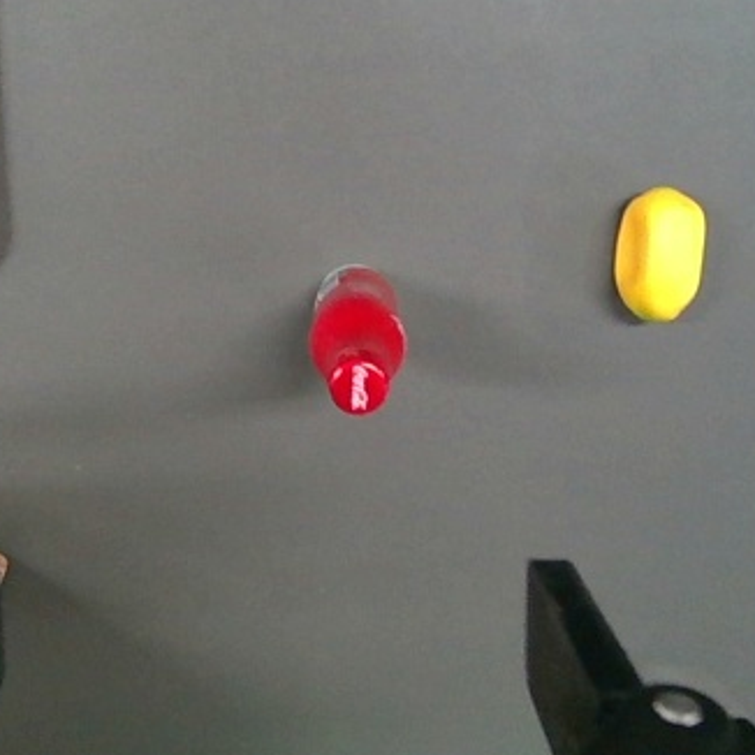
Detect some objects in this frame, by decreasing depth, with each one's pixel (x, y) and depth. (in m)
yellow object: [658, 265], 0.538 m
red bottle: [357, 332], 0.460 m

